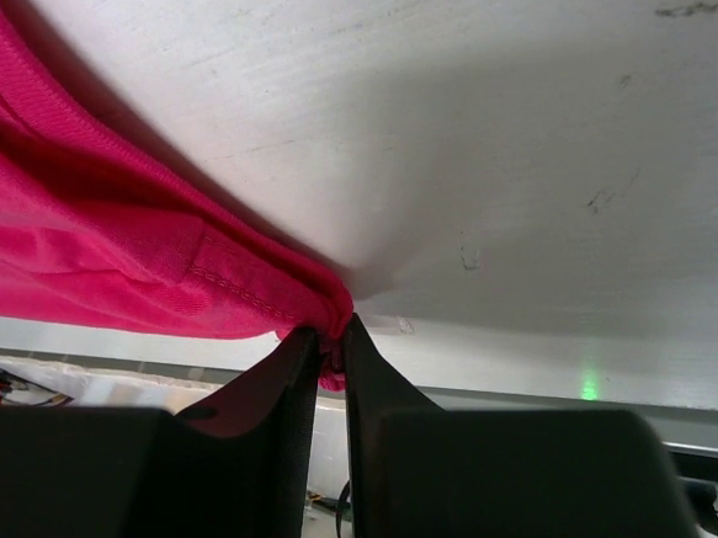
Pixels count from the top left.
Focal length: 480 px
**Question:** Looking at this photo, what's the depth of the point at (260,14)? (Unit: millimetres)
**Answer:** 71 millimetres

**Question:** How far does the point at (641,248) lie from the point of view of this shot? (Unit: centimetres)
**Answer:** 9.7 centimetres

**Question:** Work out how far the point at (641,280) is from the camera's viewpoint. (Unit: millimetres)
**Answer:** 106 millimetres

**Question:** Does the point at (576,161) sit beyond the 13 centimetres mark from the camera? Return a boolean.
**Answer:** false

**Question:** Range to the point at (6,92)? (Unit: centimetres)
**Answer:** 9.3 centimetres

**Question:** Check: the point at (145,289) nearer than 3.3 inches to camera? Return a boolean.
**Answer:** false

